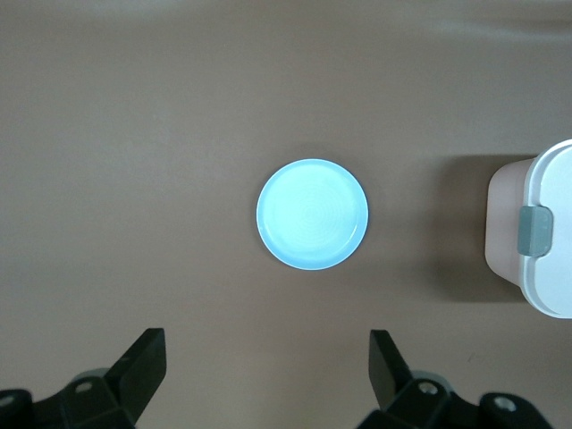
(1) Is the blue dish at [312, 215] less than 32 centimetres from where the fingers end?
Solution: no
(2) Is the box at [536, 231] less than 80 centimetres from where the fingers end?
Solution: yes
